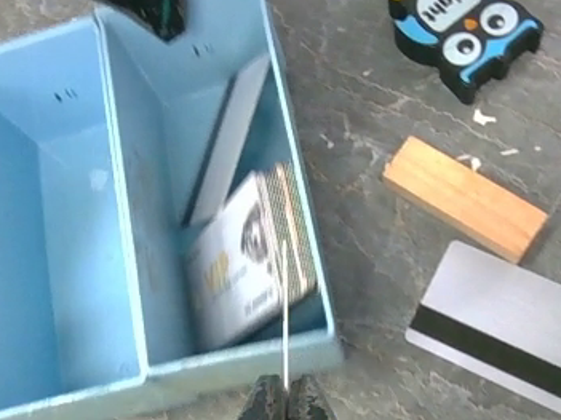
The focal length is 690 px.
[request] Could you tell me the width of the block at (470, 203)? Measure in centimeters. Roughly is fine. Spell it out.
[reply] Three centimetres.
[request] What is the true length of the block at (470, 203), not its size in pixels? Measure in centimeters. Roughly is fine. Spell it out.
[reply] Seven centimetres.
